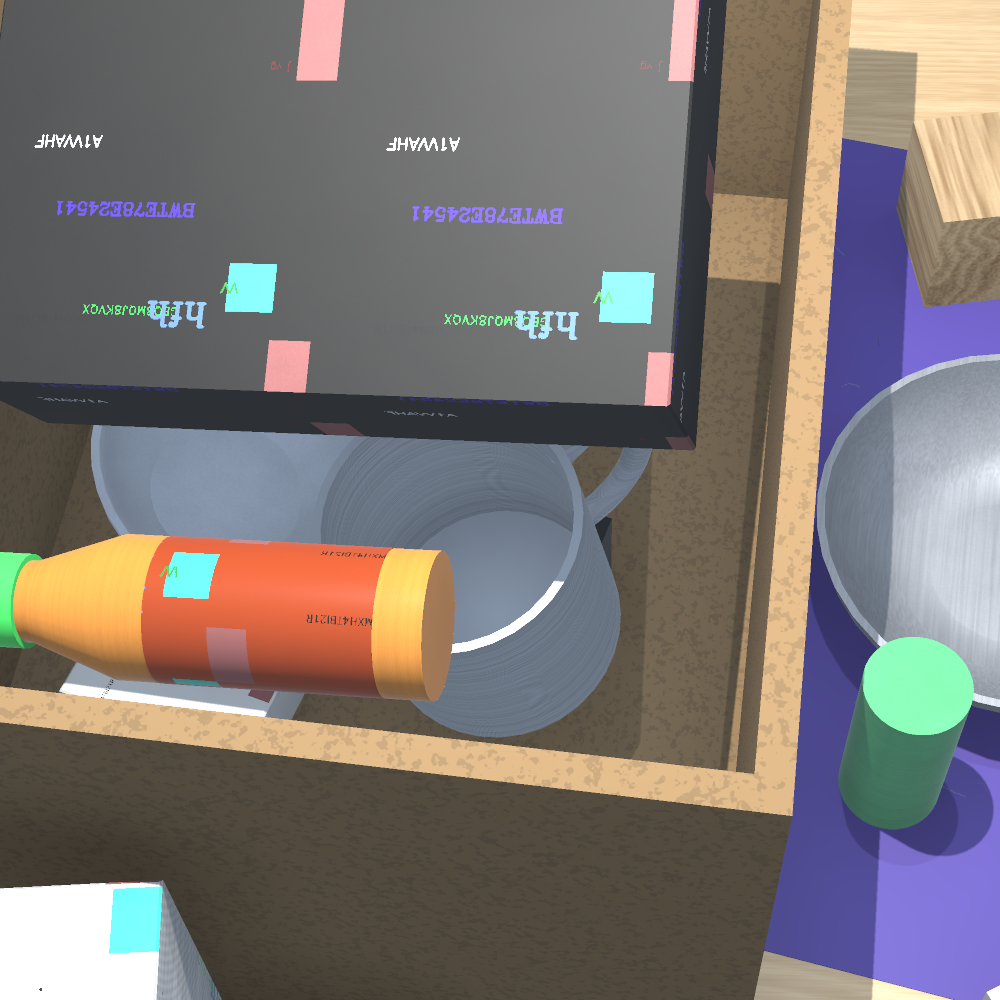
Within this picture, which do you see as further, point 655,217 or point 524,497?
point 524,497

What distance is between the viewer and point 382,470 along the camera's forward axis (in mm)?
681

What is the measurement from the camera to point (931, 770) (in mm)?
684

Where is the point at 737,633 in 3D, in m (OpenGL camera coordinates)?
(0.092, -0.052, -0.766)

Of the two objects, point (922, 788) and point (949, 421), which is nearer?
point (922, 788)

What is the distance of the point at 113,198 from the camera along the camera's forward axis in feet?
1.959

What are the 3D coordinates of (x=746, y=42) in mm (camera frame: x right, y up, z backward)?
(100, 186, -806)

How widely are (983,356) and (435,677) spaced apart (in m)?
0.301

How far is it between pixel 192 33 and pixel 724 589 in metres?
0.308

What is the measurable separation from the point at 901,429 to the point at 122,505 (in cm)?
30.6

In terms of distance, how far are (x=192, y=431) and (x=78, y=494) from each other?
3.02 inches

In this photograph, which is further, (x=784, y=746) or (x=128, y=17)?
(x=128, y=17)

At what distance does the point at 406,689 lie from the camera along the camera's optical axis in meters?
0.591

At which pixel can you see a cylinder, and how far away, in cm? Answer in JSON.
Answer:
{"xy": [904, 731], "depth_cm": 65.8}

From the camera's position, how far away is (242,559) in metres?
0.599

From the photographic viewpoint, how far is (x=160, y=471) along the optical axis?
29.71 inches

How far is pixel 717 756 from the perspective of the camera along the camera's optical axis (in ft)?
2.424

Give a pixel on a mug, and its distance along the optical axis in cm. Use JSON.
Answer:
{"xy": [495, 564], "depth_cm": 73.8}

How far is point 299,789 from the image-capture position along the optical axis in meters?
0.525
